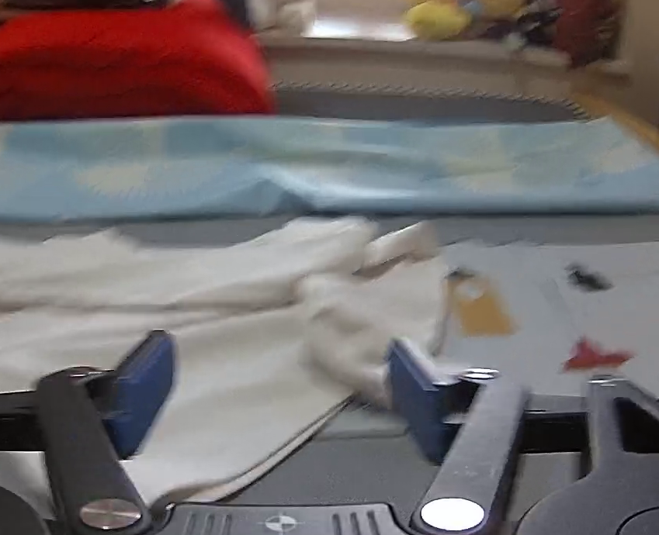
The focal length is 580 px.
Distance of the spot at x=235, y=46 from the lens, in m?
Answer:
The spot at x=235, y=46 sits about 0.969 metres away.
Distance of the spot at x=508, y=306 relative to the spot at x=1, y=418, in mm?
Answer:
approx 599 millimetres
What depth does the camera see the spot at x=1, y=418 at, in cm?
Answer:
I'd estimate 7.7 centimetres.
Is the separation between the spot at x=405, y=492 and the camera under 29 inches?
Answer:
Yes
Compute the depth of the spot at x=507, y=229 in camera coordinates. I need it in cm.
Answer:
78.7 centimetres or so.
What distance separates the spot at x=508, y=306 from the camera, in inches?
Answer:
Roughly 24.5 inches.
